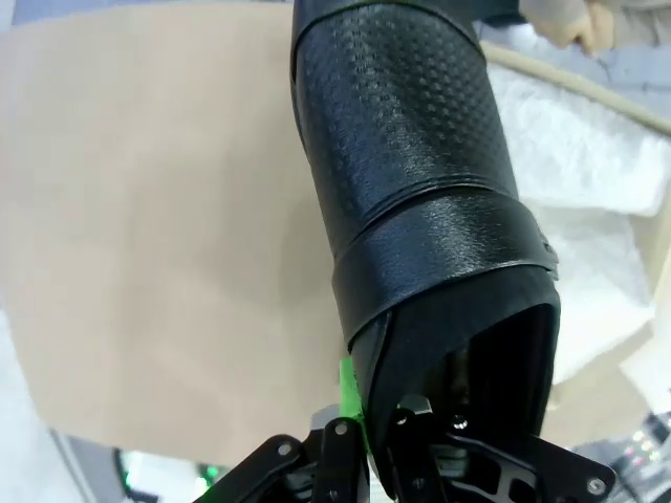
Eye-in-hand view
I'd like the distance from the camera to the surface at 197,99. I need it in centimetres.
32 cm

What distance separates the surface at 371,165 from the camera (centimetres)?
10 cm

Could you check which is nearer to the camera, the surface at 148,75 or the surface at 238,487?
the surface at 238,487

Along the viewing direction, how far away is the surface at 350,46 (centimetres)?
11 cm

How much distance separates the camera from the surface at 516,222 (centimetres)?
10 cm

Estimate how far from the lens the surface at 311,390 is. I need it in centimetres.
46 cm

